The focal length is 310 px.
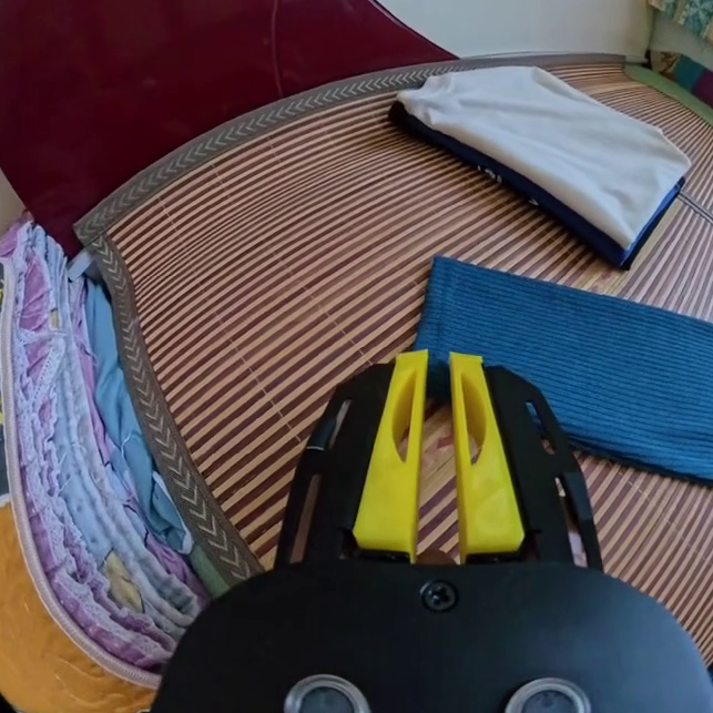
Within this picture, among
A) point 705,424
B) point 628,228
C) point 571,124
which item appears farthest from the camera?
point 571,124

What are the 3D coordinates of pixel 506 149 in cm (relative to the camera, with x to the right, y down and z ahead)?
(15.1, -22.9, 26.6)

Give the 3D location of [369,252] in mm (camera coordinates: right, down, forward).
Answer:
(10, -95, 278)

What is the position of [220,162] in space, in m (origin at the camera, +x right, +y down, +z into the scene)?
(-0.180, -0.232, 0.329)

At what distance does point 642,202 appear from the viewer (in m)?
0.212

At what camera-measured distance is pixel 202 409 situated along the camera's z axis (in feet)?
0.775

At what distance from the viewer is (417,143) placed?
1.176 feet

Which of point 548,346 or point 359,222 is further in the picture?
point 359,222

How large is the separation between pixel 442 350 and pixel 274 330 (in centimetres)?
13.6

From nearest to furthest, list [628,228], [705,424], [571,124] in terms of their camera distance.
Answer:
[705,424] < [628,228] < [571,124]

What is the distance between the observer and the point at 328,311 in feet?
0.844

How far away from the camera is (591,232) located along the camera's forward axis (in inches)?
9.21

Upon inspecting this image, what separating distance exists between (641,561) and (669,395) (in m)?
0.141

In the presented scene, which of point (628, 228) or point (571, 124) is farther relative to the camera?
point (571, 124)

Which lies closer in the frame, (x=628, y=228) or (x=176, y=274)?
(x=628, y=228)

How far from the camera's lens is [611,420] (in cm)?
17.5

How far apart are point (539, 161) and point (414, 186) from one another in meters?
0.142

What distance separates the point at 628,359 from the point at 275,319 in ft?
0.985

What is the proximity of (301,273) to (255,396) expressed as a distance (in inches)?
4.51

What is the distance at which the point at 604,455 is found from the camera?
0.543 ft

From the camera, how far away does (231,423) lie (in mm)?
229

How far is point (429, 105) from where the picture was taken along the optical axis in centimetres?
31.0

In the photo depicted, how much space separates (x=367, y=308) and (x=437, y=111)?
0.938 ft
